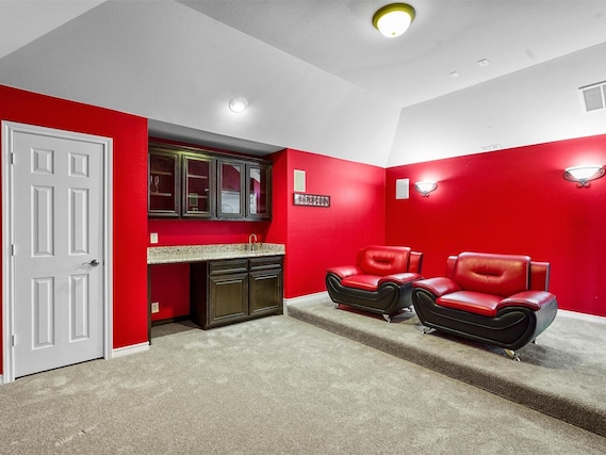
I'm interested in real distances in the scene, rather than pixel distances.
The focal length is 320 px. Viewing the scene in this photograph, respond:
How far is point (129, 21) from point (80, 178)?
1457mm

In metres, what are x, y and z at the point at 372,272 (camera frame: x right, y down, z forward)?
(1.02, 0.66, 4.66)

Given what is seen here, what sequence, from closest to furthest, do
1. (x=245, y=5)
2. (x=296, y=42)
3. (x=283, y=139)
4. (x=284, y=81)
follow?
(x=245, y=5)
(x=296, y=42)
(x=284, y=81)
(x=283, y=139)

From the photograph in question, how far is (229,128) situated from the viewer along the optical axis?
153 inches

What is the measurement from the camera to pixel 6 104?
2684 mm

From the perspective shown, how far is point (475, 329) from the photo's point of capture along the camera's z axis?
3070 millimetres

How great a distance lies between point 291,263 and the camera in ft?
15.6

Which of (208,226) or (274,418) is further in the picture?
(208,226)

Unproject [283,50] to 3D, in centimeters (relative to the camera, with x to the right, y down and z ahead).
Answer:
(-19, -179, 323)

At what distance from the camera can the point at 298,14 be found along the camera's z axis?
8.65 feet

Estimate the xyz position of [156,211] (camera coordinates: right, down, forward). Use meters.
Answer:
(-1.77, -0.19, 3.87)

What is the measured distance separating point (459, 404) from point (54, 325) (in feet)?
11.6

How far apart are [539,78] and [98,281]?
17.2ft

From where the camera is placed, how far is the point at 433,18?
263cm

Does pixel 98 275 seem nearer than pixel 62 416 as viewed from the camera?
No

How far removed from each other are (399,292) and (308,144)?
8.16ft

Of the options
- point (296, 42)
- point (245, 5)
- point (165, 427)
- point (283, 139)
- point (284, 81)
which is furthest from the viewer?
point (283, 139)

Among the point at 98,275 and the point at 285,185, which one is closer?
the point at 98,275

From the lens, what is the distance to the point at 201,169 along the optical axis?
166 inches

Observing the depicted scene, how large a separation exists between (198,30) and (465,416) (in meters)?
3.76

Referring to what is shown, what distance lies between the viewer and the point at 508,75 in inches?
146

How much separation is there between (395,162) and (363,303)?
3051 mm

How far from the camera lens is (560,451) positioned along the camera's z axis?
1.90 metres
